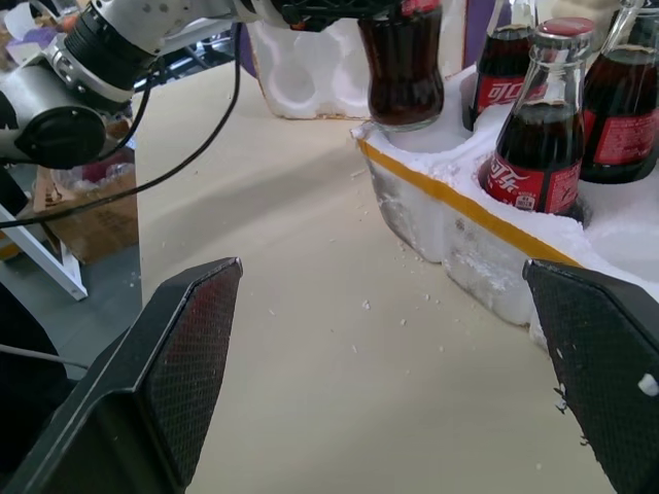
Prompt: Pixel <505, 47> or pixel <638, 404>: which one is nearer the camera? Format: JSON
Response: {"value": "pixel <638, 404>"}

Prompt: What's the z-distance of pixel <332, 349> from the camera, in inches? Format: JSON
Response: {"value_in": 12.3}

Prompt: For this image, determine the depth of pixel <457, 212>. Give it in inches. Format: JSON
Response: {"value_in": 10.1}

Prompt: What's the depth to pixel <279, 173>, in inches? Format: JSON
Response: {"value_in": 19.6}

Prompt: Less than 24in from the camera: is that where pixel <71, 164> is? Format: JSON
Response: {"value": true}

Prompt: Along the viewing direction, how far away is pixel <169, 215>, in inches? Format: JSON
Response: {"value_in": 18.8}

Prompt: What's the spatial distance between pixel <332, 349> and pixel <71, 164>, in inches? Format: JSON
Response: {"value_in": 10.4}

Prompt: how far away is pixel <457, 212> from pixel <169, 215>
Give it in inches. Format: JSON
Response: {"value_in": 13.7}

